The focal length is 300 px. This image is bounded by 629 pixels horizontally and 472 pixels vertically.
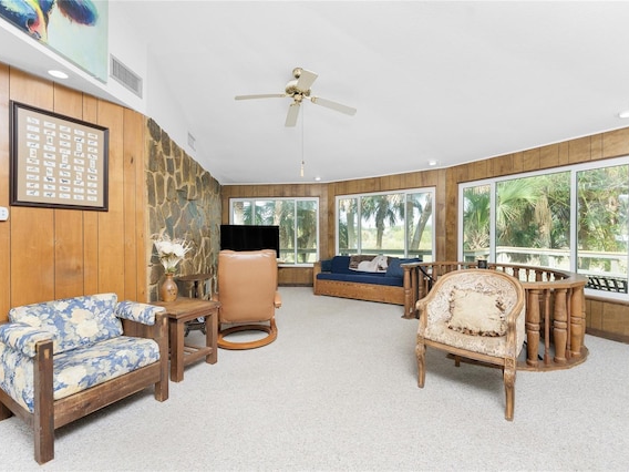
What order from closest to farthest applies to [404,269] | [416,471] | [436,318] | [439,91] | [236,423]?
[416,471] < [236,423] < [436,318] < [439,91] < [404,269]

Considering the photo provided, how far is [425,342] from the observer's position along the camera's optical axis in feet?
7.68

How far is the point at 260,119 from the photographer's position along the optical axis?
4344 millimetres

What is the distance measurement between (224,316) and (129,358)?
1.24 metres

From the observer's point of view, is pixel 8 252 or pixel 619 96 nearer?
pixel 8 252

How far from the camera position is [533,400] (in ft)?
7.10

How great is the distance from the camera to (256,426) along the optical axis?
190 centimetres

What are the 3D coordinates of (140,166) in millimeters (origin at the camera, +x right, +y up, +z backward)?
(-1646, 653, -2855)

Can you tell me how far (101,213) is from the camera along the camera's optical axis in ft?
8.40

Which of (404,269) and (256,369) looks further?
(404,269)

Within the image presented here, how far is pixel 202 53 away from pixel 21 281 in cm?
263

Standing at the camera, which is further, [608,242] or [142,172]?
[608,242]

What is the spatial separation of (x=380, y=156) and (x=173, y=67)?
3373 millimetres

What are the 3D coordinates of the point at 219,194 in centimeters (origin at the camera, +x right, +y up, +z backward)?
(-219, 96, -696)

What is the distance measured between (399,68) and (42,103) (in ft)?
10.1

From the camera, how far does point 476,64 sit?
2.81 m

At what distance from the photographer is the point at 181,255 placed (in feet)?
9.54

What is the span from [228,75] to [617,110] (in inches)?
165

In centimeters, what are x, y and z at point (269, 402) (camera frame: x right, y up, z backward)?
(-32, -121, -216)

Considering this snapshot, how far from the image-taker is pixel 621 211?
11.3ft

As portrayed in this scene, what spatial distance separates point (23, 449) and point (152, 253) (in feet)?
5.40

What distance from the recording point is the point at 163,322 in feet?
7.34

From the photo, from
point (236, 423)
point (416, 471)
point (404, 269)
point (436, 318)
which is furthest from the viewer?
point (404, 269)
